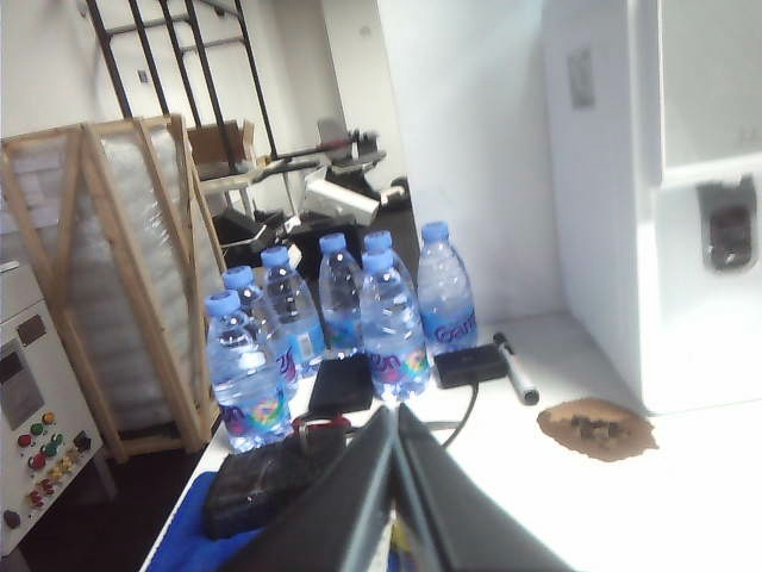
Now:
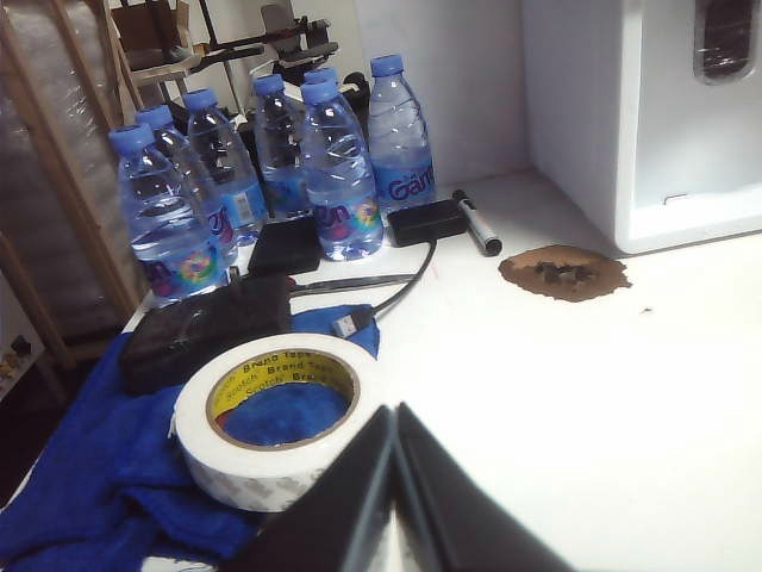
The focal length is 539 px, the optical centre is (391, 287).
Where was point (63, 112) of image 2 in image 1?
[141, 226]
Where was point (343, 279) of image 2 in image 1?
hidden
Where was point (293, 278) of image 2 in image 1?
[348, 418]
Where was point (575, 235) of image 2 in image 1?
[608, 388]
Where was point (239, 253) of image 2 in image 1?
[300, 385]
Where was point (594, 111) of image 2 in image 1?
[618, 286]
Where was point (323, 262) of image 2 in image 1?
[375, 402]
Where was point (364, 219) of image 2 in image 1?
[413, 366]
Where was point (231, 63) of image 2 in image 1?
[289, 173]
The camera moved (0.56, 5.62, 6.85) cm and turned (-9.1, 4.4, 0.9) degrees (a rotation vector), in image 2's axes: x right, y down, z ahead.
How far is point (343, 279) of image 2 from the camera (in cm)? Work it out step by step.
Match in image 1: hidden, so can't triangulate
Estimated depth ≈ 50.7 cm
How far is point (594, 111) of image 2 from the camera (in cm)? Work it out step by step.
Match in image 1: (618, 286)
Lens distortion: small
With the camera's turn undone = (618, 286) rotated by (9.1, -4.4, -0.9) degrees = (573, 198)
Parallax in y = 198 − 111 = 87 px
Pixels from centre = 198 − 287 = -89 px
Depth = (focal length × move down − pixels from centre × move ahead) ÷ parallax = (539 × 5.62 − (-89) × 6.85) ÷ 87 = (3029.18 − (-609.65)) ÷ 87 = 3638.83 ÷ 87 = 41.8 cm
